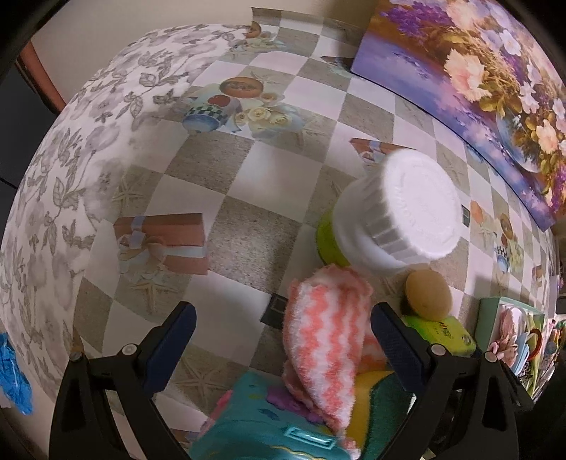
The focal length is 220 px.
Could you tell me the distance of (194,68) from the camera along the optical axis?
20.4 cm

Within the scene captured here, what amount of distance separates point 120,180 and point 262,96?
0.568 ft

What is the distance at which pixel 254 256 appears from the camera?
16.4 centimetres

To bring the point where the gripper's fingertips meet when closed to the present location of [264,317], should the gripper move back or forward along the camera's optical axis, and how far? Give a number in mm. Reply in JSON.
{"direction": "forward", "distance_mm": 25}

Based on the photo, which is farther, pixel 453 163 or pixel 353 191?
pixel 453 163

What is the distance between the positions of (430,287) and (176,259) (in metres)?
0.213

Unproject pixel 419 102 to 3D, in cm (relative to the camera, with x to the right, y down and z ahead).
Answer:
(19.4, -20.0, 21.3)

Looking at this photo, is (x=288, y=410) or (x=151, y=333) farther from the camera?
(x=288, y=410)

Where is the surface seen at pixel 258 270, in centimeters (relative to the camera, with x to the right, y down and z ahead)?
(-1.8, 2.0, 16.2)

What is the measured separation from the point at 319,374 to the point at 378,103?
0.959ft

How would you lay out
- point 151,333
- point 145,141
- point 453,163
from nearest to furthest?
point 151,333 < point 145,141 < point 453,163

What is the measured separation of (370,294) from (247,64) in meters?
0.301

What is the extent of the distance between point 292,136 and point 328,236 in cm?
11.5

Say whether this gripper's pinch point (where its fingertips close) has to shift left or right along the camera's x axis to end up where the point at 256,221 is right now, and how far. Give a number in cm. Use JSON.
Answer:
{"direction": "left", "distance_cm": 2.0}

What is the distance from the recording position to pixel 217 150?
0.179 m

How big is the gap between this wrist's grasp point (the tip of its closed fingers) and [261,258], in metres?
0.043

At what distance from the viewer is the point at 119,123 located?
0.180 metres

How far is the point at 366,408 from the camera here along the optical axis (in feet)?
0.319

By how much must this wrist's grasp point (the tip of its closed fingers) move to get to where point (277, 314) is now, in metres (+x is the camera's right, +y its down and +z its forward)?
(-0.003, 0.018, 0.026)

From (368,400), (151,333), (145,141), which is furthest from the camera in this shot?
(145,141)

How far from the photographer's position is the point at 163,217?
0.535 ft

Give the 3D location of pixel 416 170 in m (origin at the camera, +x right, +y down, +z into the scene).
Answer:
(0.057, -0.030, 0.075)

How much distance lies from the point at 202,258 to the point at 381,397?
0.161 m

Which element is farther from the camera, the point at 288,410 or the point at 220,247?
the point at 220,247

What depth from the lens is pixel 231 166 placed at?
0.580ft

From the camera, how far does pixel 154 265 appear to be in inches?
6.09

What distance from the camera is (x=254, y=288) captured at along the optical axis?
159 millimetres
